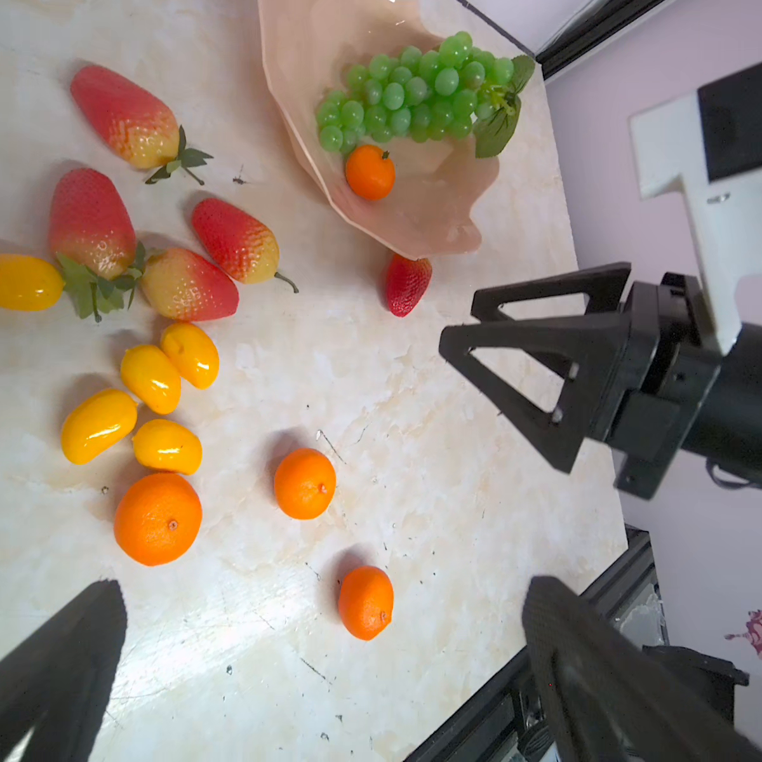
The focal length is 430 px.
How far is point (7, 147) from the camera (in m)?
0.217
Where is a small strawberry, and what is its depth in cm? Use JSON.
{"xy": [189, 289], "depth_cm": 23.6}
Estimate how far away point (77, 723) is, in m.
0.083
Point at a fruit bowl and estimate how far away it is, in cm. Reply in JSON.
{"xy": [320, 35], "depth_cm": 34.7}
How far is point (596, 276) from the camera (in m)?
0.225
